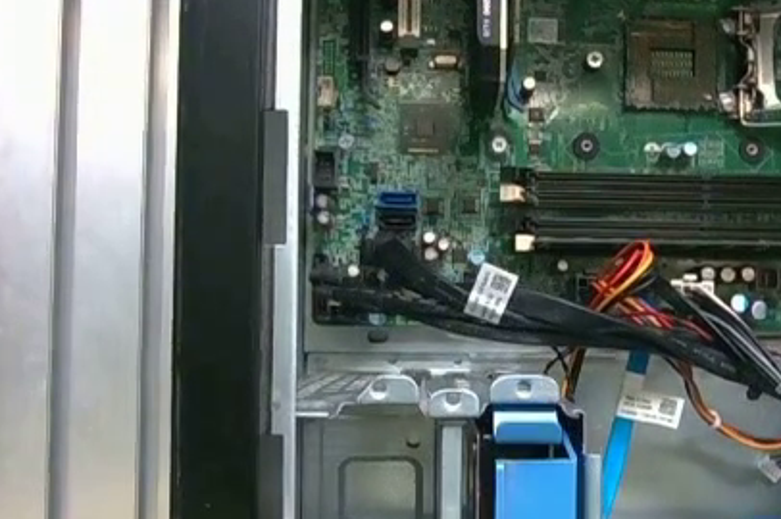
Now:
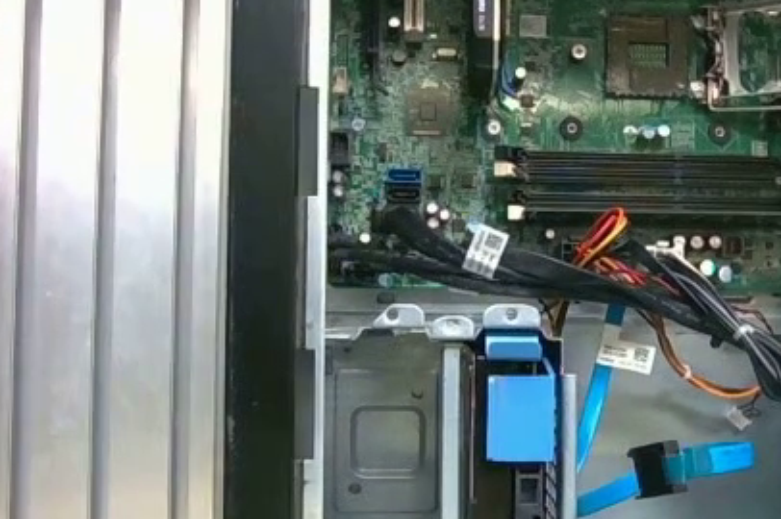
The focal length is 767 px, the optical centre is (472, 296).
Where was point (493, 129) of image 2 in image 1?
[498, 147]
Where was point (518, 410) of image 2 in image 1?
[533, 501]
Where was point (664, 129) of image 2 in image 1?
[690, 146]
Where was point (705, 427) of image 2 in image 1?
[732, 478]
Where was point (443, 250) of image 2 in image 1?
[442, 292]
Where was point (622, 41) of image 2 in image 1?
[643, 47]
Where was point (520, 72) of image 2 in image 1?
[529, 82]
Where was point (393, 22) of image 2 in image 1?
[385, 25]
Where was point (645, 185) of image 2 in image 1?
[669, 210]
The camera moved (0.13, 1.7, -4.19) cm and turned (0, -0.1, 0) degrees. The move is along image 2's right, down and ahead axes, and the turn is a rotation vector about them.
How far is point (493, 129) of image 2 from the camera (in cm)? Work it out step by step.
Same point in image 1: (498, 147)
Lens distortion: small
Corrected for the turn = (498, 147) rotated by (0, 0.1, 0) degrees = (499, 147)
Disparity in y = 147 - 129 = 18 px
Pixels from centre = 147 - 296 = -149 px
Depth = (focal length × move down - pixels from centre × move ahead) / disparity = (767 × 1.7 - (-149) × (-4.19)) / 18 = (1303.9 - 624.31) / 18 = 679.59 / 18 = 37.8 cm
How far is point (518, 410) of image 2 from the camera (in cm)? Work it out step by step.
Same point in image 1: (533, 501)
Lens distortion: small
Corrected for the turn = (533, 501) rotated by (0, 0.1, 0) degrees = (534, 501)
Disparity in y = 501 - 410 = 91 px
Pixels from centre = 501 - 296 = 205 px
Depth = (focal length × move down - pixels from centre × move ahead) / disparity = (767 × 1.7 - 205 × (-4.19)) / 91 = (1303.9 - (-858.95)) / 91 = 2162.85 / 91 = 23.8 cm
